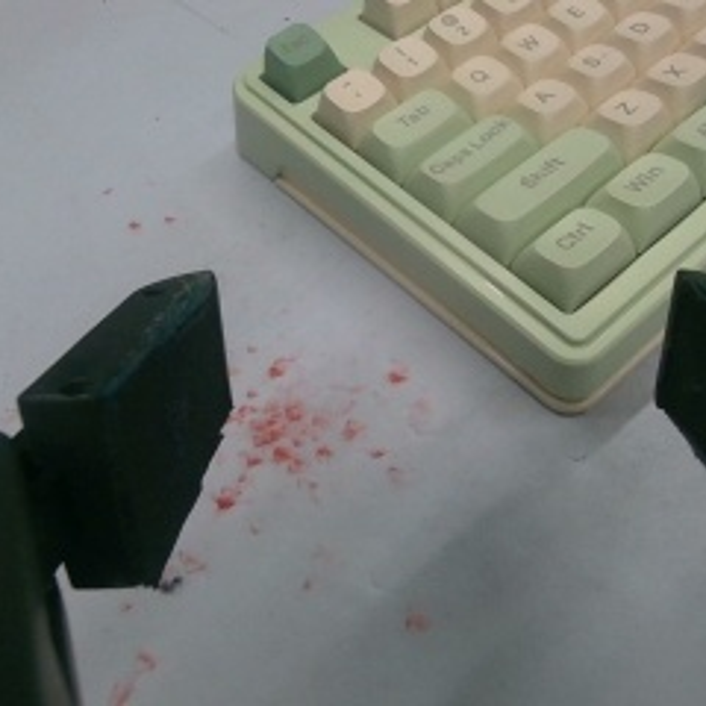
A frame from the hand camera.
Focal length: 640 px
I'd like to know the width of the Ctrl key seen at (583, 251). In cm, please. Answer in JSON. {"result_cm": 2.2}
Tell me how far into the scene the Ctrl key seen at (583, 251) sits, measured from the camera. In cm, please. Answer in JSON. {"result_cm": 13.6}
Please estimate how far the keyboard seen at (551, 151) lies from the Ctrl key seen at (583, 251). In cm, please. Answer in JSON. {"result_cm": 3.2}
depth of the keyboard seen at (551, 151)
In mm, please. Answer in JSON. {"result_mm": 153}
